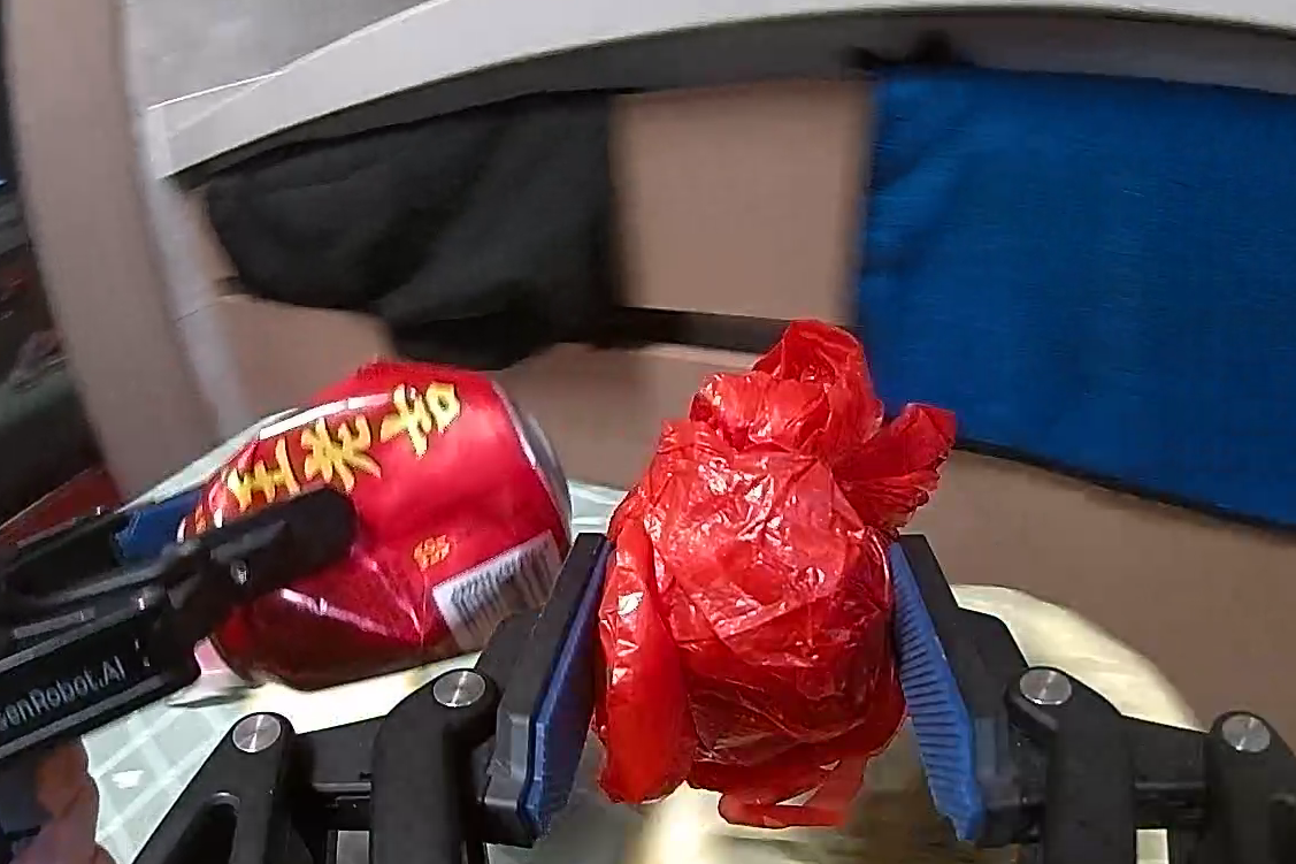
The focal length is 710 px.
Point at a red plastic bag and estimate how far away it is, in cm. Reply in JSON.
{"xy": [750, 677], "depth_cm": 9.1}
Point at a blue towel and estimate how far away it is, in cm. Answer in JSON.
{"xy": [1267, 308], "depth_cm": 25.3}
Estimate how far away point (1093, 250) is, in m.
0.28
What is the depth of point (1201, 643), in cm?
33.3
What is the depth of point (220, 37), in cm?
72.1
